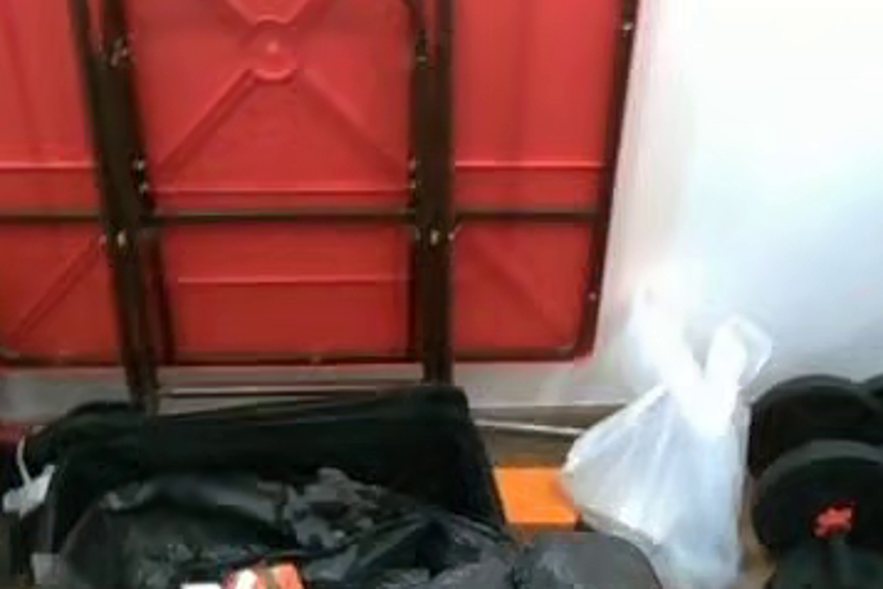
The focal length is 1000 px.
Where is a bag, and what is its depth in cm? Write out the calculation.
Pixel: (656, 476)
Endpoints: (586, 432), (743, 465)
Span in pixels = sqrt((743 - 586)^2 + (465 - 432)^2) = 160 px
Physical span: about 22.0 cm
Distance from the camera = focal length * physical span / span in pixels = 1000 * 22.0 / 160 = 137.5 cm
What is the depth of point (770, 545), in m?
1.386
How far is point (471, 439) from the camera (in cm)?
115.5
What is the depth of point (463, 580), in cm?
9.6
